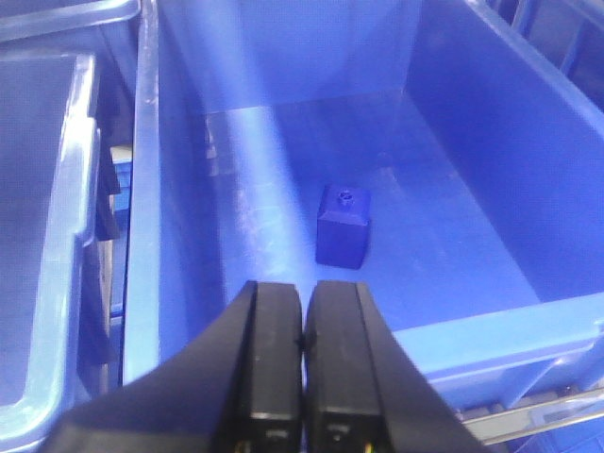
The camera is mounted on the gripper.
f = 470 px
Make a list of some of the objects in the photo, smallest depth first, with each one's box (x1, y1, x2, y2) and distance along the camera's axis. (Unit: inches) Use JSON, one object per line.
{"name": "small blue block", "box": [315, 185, 371, 269], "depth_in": 16.0}
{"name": "blue plastic bin", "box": [0, 0, 140, 152], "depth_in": 17.6}
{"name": "blue plastic bin", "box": [0, 54, 99, 451], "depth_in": 18.6}
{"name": "blue plastic bin", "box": [124, 0, 604, 409], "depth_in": 19.4}

